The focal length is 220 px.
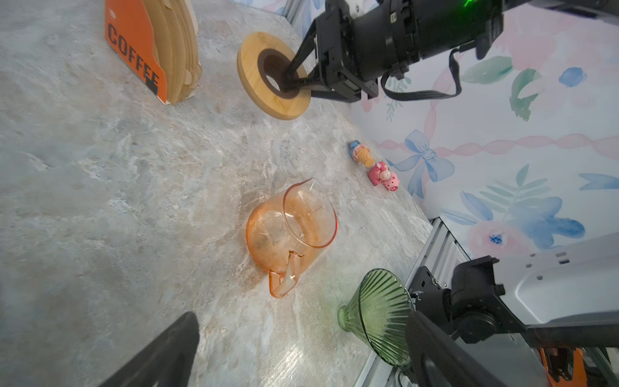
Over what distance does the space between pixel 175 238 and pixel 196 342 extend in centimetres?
17.8

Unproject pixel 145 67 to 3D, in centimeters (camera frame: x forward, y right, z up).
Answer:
(28.7, -21.1, 16.2)

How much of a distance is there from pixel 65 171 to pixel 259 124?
257 millimetres

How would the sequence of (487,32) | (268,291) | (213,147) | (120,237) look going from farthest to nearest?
(213,147) → (268,291) → (120,237) → (487,32)

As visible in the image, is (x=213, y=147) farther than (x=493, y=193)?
No

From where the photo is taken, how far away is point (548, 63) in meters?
0.394

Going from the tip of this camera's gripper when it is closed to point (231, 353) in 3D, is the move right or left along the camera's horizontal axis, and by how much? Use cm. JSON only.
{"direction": "left", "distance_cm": 7.4}

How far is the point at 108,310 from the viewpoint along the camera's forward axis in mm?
190

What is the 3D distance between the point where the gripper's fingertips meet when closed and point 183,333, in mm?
47

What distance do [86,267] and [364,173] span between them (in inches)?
18.50

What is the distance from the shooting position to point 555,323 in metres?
0.237

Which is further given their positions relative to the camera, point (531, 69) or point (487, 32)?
point (531, 69)

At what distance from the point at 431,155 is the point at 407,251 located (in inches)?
10.37

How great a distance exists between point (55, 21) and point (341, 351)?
1.782 feet

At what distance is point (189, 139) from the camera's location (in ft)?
0.996

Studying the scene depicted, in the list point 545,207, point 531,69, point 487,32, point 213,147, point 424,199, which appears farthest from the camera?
point 424,199

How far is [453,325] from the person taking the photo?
30.5cm

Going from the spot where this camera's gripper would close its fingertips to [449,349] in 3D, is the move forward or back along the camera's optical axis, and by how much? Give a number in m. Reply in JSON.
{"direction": "back", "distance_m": 0.025}

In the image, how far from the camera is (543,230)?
0.478 m

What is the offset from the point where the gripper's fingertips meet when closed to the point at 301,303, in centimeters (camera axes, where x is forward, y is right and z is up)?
(19.2, -0.3, -7.9)

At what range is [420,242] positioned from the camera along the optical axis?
0.503 meters

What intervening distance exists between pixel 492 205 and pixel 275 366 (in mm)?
583

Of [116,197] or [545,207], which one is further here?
[545,207]

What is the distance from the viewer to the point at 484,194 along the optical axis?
0.524 meters

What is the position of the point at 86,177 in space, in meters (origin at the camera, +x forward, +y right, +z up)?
(0.223, -0.225, 0.020)

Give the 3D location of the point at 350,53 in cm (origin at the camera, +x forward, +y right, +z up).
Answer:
(21.6, 4.6, 13.5)

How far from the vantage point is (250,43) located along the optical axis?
24.7cm
